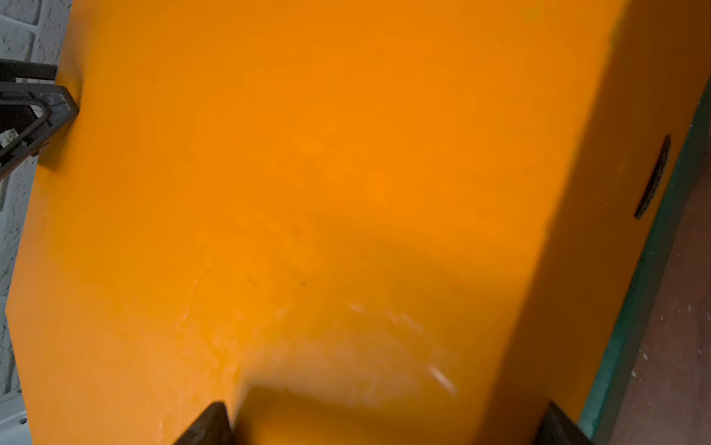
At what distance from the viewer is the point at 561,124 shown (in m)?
0.058

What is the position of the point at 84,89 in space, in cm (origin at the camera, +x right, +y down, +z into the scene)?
(-15.4, -7.2, 23.9)

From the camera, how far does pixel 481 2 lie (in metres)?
0.067

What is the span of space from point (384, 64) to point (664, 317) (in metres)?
0.237

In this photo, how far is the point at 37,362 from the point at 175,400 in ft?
0.504

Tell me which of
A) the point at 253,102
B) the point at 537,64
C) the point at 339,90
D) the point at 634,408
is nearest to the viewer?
the point at 537,64

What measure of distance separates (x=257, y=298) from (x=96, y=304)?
107 millimetres

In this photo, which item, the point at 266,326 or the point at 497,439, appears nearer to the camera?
the point at 497,439

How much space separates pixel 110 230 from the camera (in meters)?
0.171

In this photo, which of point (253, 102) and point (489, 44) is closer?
point (489, 44)

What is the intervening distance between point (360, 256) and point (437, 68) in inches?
1.44

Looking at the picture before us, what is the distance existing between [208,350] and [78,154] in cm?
17.6

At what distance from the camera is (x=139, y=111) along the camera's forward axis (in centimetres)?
16.7

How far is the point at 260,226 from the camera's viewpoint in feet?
0.331

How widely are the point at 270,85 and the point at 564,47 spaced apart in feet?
0.236

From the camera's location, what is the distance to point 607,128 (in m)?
0.061

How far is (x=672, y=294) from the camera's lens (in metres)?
0.217

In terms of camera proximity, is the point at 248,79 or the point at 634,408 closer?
the point at 248,79

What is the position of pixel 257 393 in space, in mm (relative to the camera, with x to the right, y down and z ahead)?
(-21, 36, 94)

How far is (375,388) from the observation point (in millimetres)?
75

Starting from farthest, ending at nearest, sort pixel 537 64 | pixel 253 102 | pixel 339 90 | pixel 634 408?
pixel 634 408 → pixel 253 102 → pixel 339 90 → pixel 537 64

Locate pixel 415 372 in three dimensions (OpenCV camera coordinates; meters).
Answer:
(0.011, 0.024, 0.070)

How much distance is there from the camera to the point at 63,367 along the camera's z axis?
0.622ft
